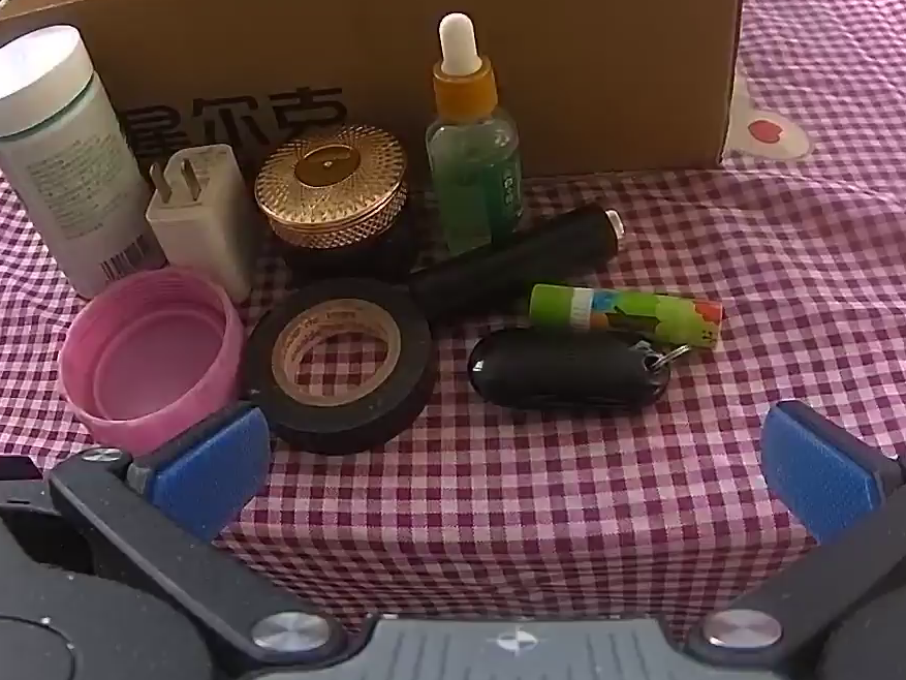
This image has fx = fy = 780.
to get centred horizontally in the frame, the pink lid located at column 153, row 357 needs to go right.
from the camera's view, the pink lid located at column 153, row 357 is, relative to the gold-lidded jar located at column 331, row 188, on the left.
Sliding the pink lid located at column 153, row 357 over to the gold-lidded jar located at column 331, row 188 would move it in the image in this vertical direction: up.
